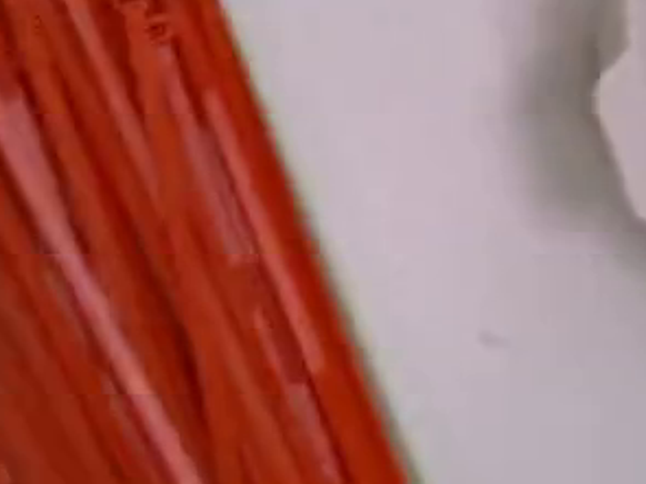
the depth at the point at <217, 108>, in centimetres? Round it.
about 25 cm
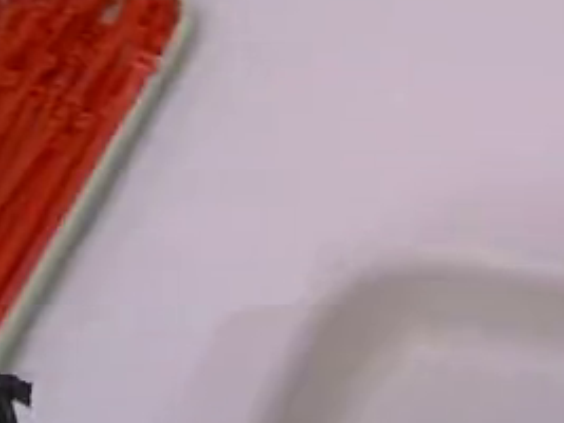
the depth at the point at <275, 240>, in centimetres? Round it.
about 35 cm
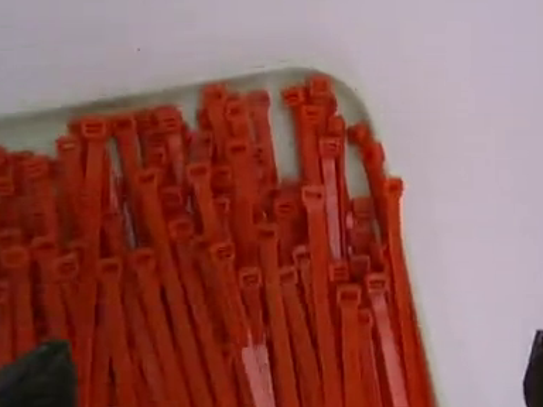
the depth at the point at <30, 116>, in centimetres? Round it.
about 22 cm
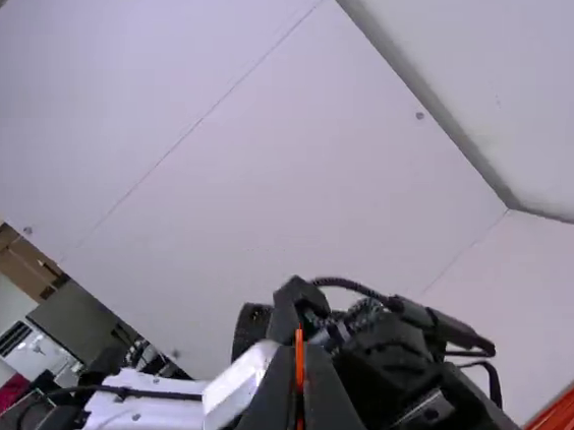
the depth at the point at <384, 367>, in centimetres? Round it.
about 17 cm
